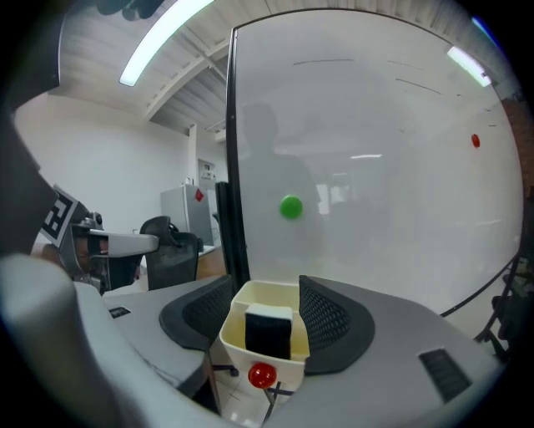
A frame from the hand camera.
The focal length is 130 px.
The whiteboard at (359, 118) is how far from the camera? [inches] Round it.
6 in
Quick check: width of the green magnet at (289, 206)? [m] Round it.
0.04 m
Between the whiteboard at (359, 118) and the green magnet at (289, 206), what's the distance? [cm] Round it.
19 cm
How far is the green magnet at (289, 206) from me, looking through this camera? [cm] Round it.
20 cm
